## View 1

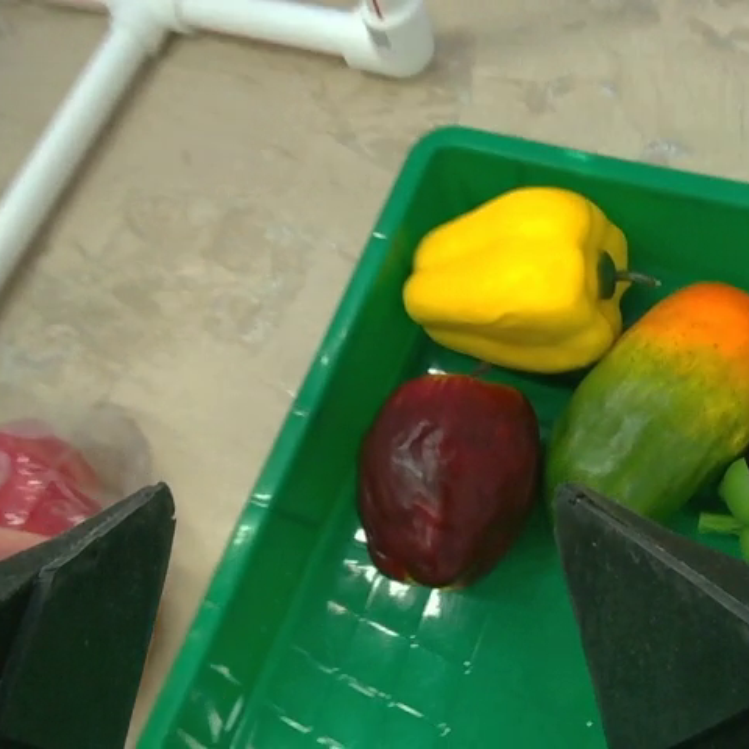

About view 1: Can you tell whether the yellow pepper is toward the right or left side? Right
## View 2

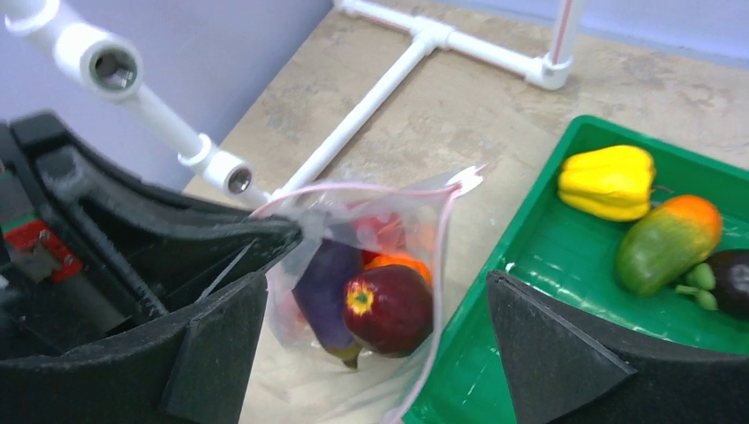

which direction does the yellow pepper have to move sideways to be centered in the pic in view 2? Left
